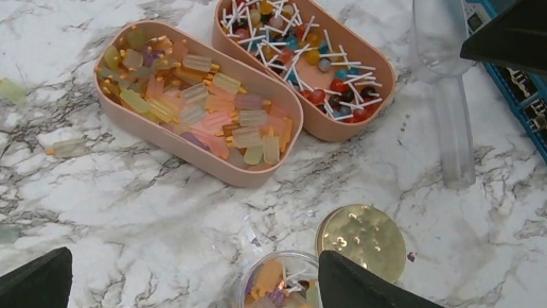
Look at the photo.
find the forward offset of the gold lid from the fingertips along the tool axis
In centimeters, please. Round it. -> Around 14 centimetres
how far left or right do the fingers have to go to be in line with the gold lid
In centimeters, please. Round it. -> Right 14 centimetres
